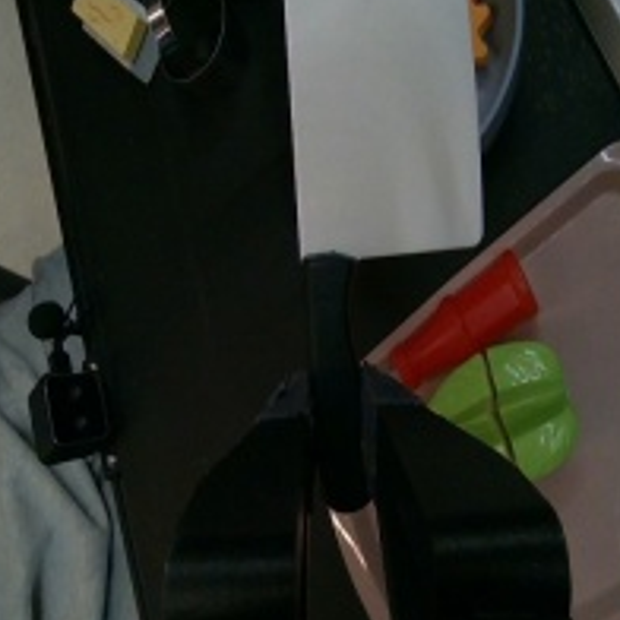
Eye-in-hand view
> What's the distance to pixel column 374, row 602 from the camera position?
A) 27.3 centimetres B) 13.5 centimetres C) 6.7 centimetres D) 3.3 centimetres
A
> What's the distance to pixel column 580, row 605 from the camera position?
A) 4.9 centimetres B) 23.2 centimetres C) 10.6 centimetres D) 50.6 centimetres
B
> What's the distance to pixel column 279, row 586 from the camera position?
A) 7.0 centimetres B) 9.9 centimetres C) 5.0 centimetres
A
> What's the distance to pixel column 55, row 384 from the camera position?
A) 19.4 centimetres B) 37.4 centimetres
B
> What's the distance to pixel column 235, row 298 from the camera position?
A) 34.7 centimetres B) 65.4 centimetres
A
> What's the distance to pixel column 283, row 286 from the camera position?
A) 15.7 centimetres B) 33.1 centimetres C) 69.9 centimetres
B
